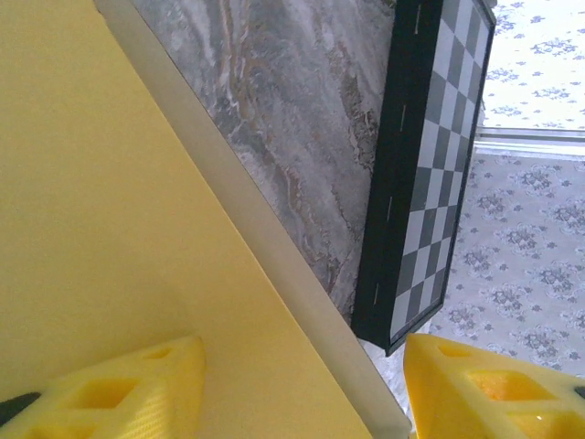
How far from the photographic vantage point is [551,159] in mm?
666

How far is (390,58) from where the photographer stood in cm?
31.1

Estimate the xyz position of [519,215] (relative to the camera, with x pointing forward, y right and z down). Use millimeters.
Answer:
(673, 421, -9)

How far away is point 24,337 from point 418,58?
0.317 m

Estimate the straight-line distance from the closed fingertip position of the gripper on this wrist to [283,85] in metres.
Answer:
0.169

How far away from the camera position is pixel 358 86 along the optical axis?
0.283 meters

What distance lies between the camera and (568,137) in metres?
0.635

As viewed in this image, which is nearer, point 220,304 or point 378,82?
point 220,304

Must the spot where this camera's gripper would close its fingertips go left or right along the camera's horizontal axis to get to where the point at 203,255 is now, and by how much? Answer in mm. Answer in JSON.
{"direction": "left", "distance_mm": 26}

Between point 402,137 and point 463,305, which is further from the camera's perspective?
point 463,305

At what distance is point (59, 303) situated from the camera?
0.079m

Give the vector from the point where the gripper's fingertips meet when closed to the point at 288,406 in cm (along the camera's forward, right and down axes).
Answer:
(1.4, -0.4, 2.1)

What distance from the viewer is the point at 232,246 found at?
0.097 m

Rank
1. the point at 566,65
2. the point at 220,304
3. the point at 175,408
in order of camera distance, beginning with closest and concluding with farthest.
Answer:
the point at 175,408 → the point at 220,304 → the point at 566,65

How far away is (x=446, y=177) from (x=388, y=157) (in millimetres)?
98

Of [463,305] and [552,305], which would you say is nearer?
[552,305]

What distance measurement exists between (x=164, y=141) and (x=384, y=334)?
0.298 metres

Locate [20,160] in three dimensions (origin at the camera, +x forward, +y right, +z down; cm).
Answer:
(7.4, -5.8, -1.3)

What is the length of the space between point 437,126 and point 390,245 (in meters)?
0.117

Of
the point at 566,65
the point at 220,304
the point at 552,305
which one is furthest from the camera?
the point at 552,305

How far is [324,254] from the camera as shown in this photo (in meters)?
0.291

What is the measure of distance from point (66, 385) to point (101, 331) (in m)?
0.017

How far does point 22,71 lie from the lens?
76 millimetres

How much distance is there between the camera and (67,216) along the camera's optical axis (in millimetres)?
79

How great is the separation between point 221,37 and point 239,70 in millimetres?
19

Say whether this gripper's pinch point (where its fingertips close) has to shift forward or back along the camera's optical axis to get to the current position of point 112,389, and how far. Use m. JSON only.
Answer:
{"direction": "back", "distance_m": 0.022}

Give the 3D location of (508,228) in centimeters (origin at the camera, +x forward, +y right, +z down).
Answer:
(67.7, 40.3, 1.5)
